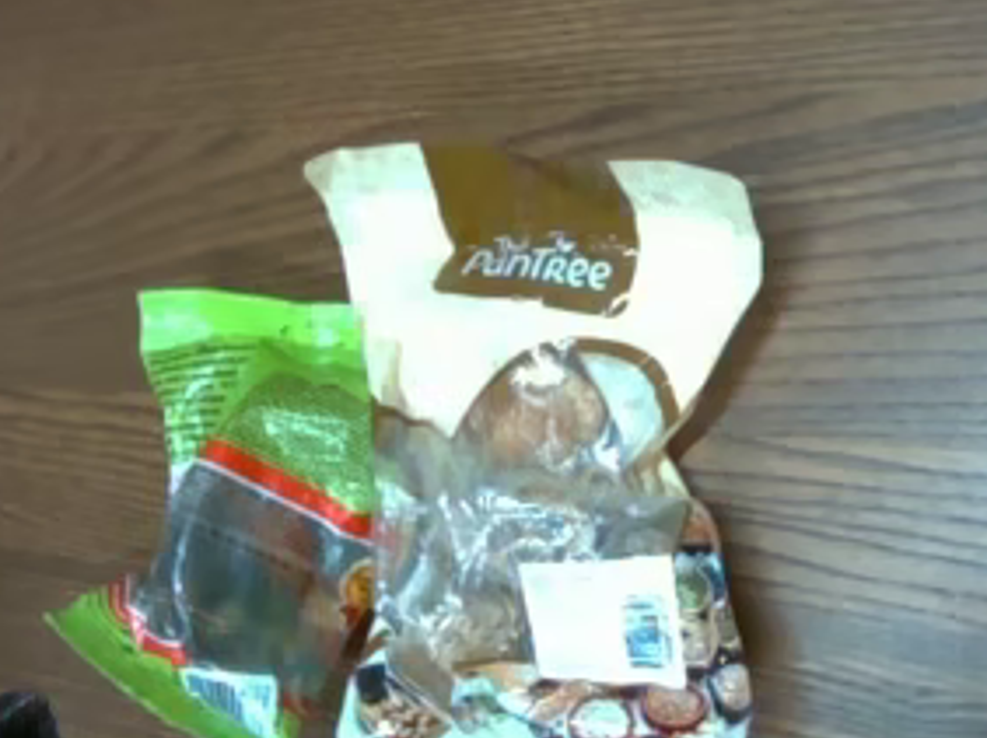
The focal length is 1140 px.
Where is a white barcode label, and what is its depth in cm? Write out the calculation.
Position in the image: (600, 603)
Opposite edges: (598, 563), (605, 678)
Apparent size = sqrt((605 - 598)**2 + (678 - 563)**2) = 115 px
Real size ~ 3.6 cm
Distance from the camera = focal length * real size / apparent size = 1140 * 3.6 / 115 = 35.7 cm
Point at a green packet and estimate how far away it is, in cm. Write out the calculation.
Position in the image: (218, 634)
Opposite edges: (178, 725), (297, 304)
Apparent size = sqrt((297 - 178)**2 + (725 - 304)**2) = 437 px
Real size ~ 15.5 cm
Distance from the camera = focal length * real size / apparent size = 1140 * 15.5 / 437 = 40.4 cm
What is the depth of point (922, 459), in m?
0.357
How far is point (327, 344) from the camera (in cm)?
42.6
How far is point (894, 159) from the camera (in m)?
0.378
